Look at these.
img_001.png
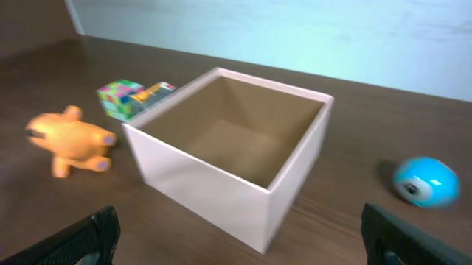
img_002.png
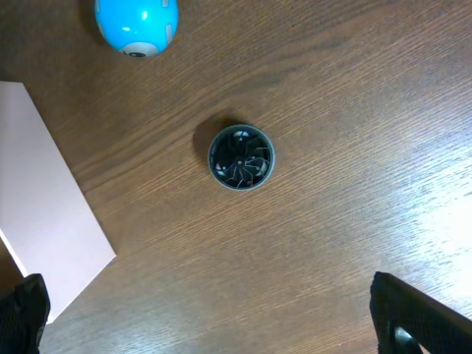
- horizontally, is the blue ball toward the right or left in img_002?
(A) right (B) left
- (B)
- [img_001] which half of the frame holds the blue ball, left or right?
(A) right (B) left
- (A)
